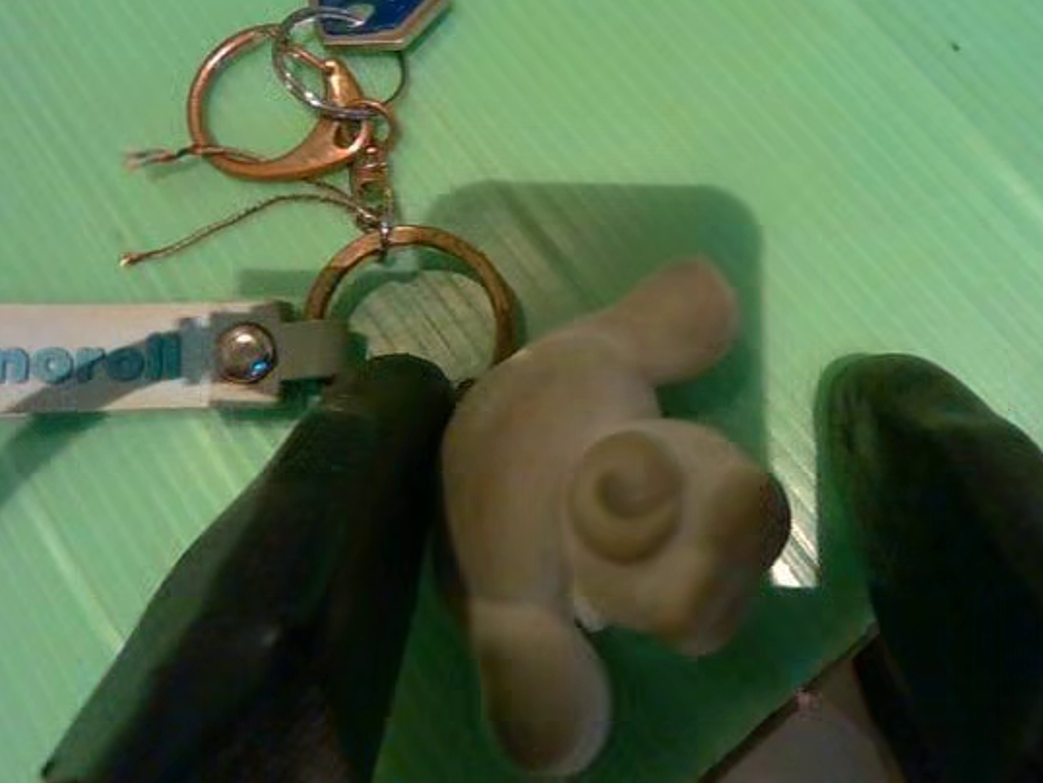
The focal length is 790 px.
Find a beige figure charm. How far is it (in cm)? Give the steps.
Position in the image: (598, 512)
Edge pixels: (452, 560), (772, 480)
Span in the image = √((772 − 452)² + (560 − 480)²) = 330 px
Actual span ≈ 3.6 cm
Depth = focal length × actual span ÷ span in the image = 790 × 3.6 ÷ 330 = 8.6 cm
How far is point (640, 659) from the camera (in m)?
0.10
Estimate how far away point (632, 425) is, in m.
0.09
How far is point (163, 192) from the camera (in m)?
0.12
